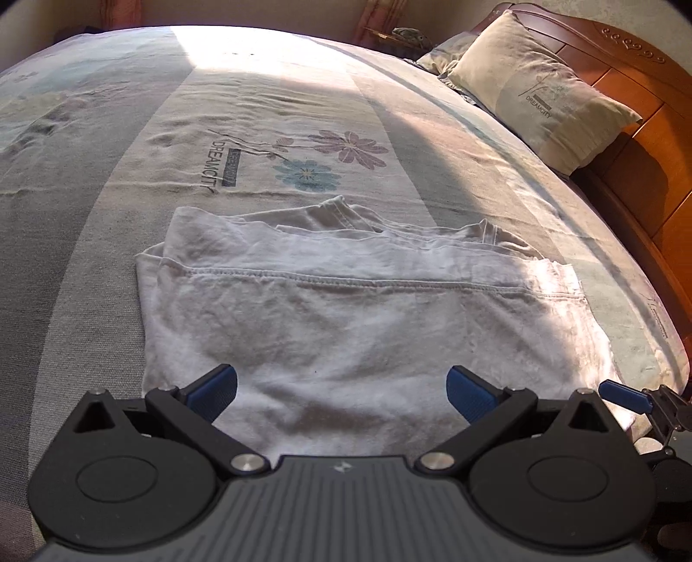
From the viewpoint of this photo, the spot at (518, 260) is 345 millimeters away.
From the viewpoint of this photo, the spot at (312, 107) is 462 millimeters away.
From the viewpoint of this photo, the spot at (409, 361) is 211 millimeters away.
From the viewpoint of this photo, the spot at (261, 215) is 266 millimeters away.
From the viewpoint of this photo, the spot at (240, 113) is 386 millimeters away.
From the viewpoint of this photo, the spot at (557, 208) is 554 millimeters away.
